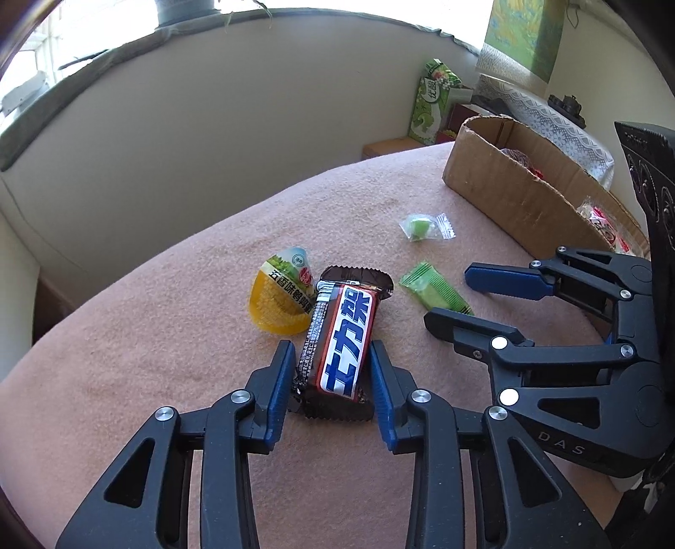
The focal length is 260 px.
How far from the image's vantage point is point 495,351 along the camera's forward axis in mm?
86

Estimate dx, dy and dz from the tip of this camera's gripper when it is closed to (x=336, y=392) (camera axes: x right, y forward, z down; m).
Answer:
(0.002, -0.031, 0.011)

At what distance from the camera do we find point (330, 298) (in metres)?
0.12

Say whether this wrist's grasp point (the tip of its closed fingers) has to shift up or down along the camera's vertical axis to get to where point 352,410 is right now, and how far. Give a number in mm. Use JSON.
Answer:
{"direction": "down", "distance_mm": 21}

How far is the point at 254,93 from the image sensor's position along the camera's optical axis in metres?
0.42

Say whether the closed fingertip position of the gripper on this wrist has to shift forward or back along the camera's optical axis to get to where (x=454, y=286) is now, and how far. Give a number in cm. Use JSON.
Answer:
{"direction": "forward", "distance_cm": 2.1}

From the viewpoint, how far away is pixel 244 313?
136 millimetres

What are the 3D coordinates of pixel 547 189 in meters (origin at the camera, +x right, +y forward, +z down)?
(0.146, 0.123, -0.062)

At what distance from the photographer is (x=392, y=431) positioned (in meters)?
0.07

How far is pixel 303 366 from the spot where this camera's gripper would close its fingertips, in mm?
26

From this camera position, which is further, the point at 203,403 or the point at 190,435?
the point at 203,403

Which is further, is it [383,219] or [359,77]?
[359,77]

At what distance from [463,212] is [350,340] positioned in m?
0.15

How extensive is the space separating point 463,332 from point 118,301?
21.1 centimetres

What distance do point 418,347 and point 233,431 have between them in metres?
0.10

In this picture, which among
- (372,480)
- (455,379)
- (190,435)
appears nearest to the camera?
(190,435)

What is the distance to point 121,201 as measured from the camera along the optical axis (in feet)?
1.27

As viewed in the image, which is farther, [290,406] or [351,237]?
[351,237]

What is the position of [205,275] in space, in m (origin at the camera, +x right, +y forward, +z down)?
(-0.080, 0.148, -0.003)

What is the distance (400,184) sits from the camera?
0.20 meters

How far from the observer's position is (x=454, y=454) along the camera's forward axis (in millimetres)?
51

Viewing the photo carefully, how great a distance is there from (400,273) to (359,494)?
0.13 m

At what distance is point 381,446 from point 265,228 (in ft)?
0.49

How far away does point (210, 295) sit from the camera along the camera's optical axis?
5.56 inches

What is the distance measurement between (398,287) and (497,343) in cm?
7.1

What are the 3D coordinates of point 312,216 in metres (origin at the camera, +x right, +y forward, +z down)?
(-0.015, 0.180, -0.046)

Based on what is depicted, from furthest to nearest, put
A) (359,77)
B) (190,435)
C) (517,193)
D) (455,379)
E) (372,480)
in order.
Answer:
(359,77), (517,193), (455,379), (372,480), (190,435)
